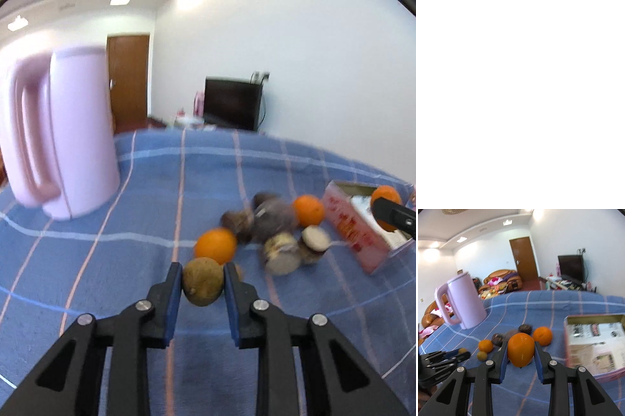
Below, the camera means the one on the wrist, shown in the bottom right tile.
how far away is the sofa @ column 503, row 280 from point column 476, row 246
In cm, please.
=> 228 centimetres
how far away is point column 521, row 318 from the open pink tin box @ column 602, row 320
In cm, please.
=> 25 centimetres
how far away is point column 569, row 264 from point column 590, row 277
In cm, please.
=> 45 centimetres
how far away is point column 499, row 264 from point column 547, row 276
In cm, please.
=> 208 centimetres
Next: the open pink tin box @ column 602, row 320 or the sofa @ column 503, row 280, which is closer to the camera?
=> The open pink tin box
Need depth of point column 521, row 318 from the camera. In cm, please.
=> 32 centimetres
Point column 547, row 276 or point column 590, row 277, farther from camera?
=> Point column 547, row 276
